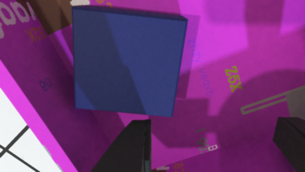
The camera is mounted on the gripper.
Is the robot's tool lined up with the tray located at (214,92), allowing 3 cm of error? Yes
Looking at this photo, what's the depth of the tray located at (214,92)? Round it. 12 cm
